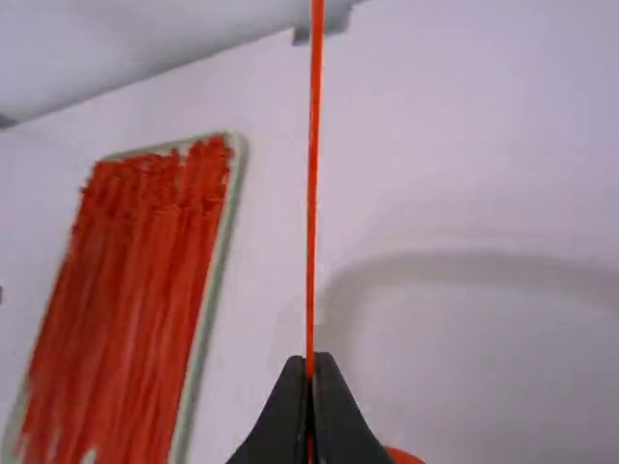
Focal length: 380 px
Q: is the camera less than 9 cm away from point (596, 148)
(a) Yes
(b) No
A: (b)
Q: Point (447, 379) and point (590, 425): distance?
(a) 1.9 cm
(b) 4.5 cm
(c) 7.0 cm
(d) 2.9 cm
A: (c)
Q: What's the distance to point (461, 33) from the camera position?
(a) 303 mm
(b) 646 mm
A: (a)
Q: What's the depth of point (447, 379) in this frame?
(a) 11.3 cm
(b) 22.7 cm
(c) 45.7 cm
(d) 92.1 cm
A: (b)
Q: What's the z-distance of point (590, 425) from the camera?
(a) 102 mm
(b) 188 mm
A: (b)
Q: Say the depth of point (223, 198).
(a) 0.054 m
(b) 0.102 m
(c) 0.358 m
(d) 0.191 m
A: (c)
